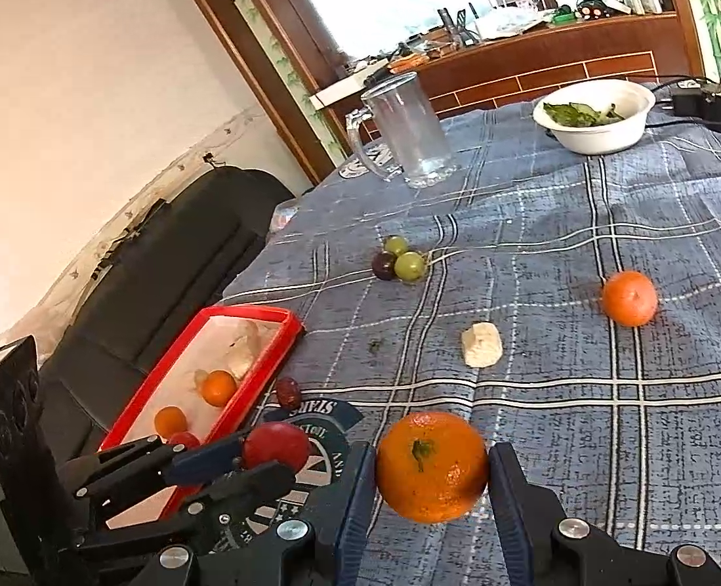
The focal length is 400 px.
What's the range from the camera to the orange at pixel (x=432, y=466)?

10.1 cm

What's the range from the camera to the point at (x=226, y=37)?

133.2 cm

What's the range from the camera to the point at (x=496, y=29)?

101.3 cm

